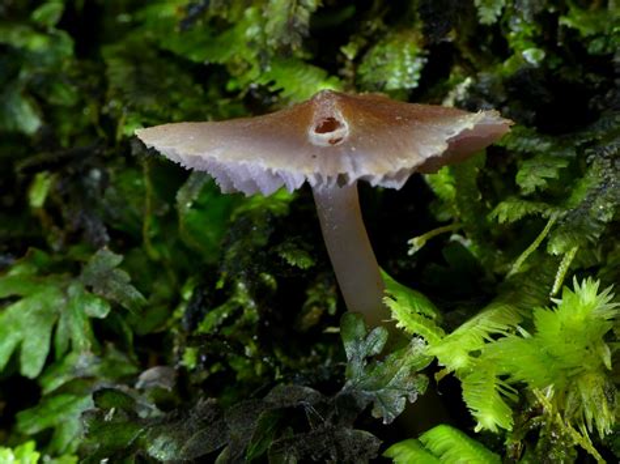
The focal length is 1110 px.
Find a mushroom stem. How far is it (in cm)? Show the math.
Location: (351, 251)
Endpoints: (330, 187), (376, 326)
Size in the image = sqrt((376 - 330)**2 + (326 - 187)**2) = 146 px
Physical size ~ 1.7 cm
Depth = focal length * physical size / size in the image = 1110 * 1.7 / 146 = 12.9 cm
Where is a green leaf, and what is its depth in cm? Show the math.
Location: (383, 371)
Endpoints: (343, 315), (406, 404)
Size in the image = sqrt((406 - 343)**2 + (404 - 315)**2) = 109 px
Physical size ~ 1.2 cm
Depth = focal length * physical size / size in the image = 1110 * 1.2 / 109 = 12.2 cm
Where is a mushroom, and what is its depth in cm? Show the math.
Location: (332, 164)
Endpoints: (147, 145), (505, 132)
Size in the image = sqrt((505 - 147)**2 + (145 - 132)**2) = 358 px
Physical size ~ 3.8 cm
Depth = focal length * physical size / size in the image = 1110 * 3.8 / 358 = 11.8 cm
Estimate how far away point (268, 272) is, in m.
0.143
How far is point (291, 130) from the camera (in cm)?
11.6
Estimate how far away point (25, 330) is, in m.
0.151
